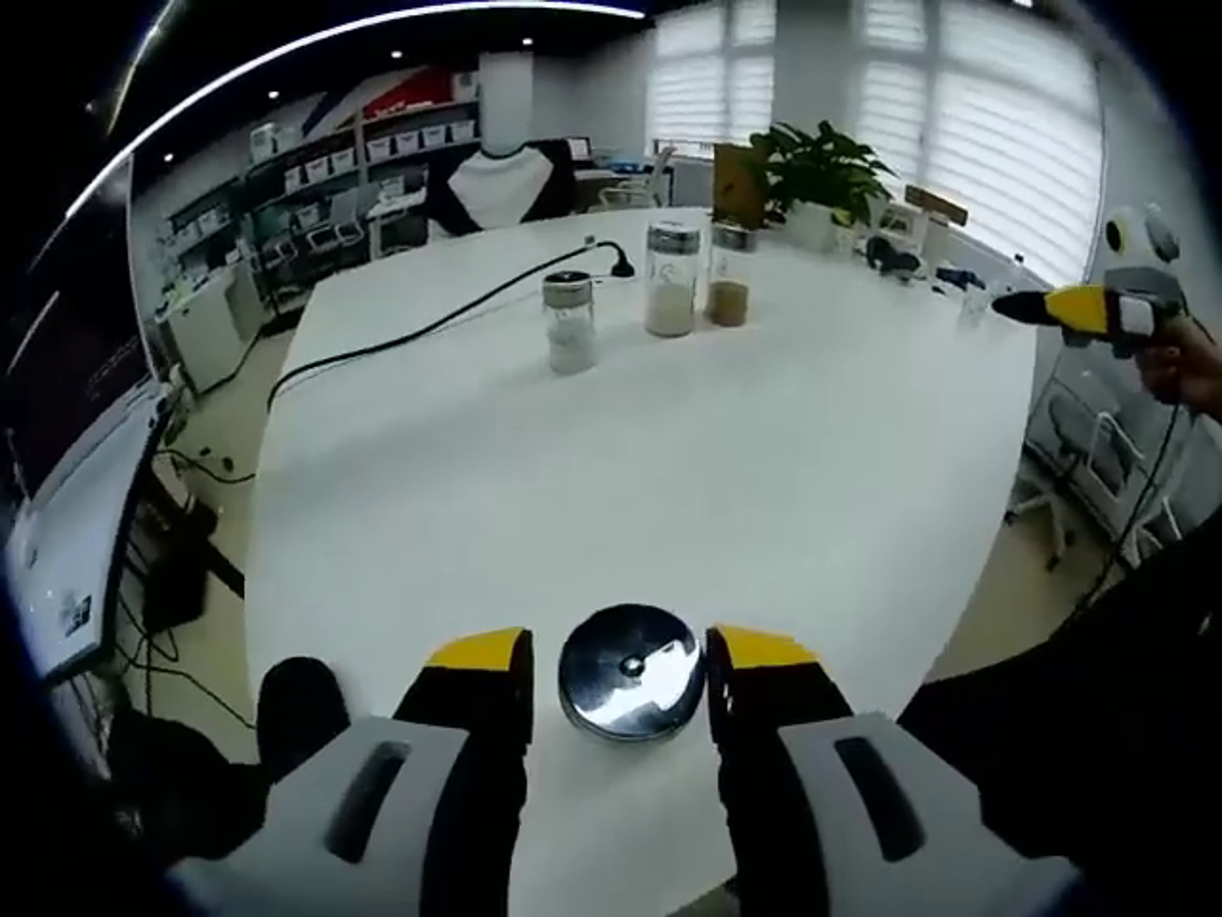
1. How far does the worktop lie from the point of view of this shot, in cm?
approx. 28.1 centimetres
2. How far from the camera would you say the seasoning bottle is, in cm?
approx. 34.2 centimetres
3. open gripper how much for the seasoning bottle, in cm?
approx. 4.2 centimetres
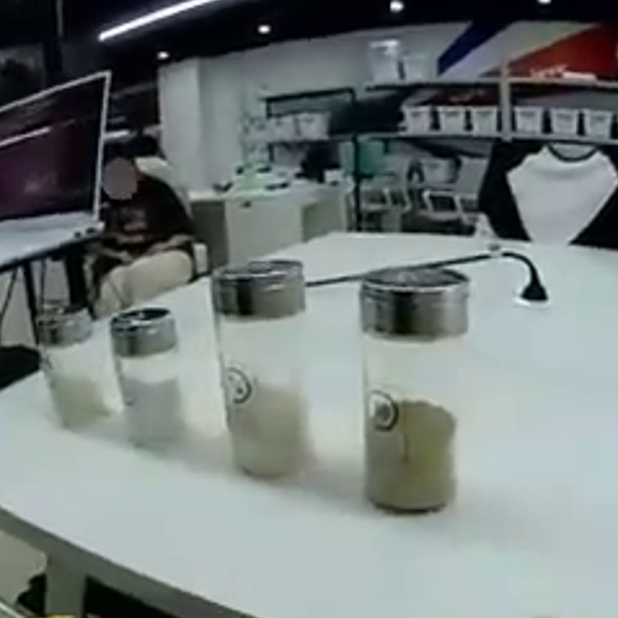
4. How far does the brown-filled bottle at column 412, row 386 lie from the point of view of this shot, in cm?
approx. 25.8 centimetres
5. How far from the camera would you say the taller white-filled bottle at column 262, row 365 is, in cm?
approx. 30.0 centimetres
6. open gripper how much for the taller white-filled bottle at column 262, row 365, in cm?
approx. 4.7 centimetres
